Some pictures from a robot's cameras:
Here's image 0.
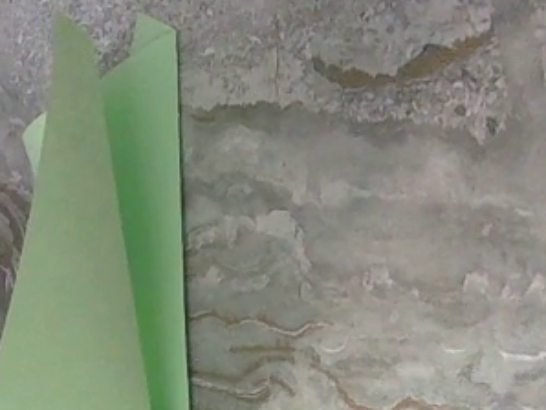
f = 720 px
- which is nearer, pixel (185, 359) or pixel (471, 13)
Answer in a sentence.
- Pixel (471, 13) is in front.
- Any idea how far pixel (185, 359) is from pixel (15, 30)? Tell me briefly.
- About 126mm.
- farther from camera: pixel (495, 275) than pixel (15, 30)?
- No.
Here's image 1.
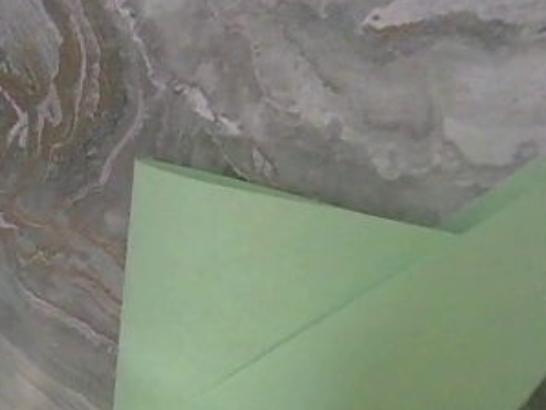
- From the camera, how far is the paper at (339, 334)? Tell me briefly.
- Estimated at 110mm.
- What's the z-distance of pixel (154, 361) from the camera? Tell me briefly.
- Somewhere near 135mm.
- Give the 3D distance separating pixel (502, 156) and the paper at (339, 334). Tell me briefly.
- 35mm
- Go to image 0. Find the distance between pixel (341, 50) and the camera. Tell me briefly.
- Estimated at 157mm.
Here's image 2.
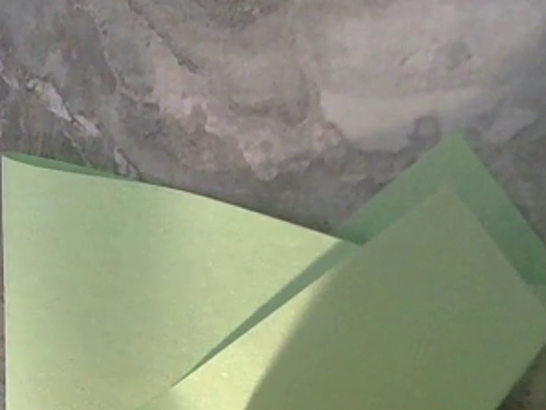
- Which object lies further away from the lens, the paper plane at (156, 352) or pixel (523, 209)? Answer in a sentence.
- The paper plane at (156, 352) is deeper.
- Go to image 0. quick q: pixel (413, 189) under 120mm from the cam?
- No.
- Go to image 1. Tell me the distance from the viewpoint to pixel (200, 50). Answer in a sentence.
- It's roughly 128mm from the lens.
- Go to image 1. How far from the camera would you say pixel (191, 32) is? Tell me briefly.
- 129mm from the camera.
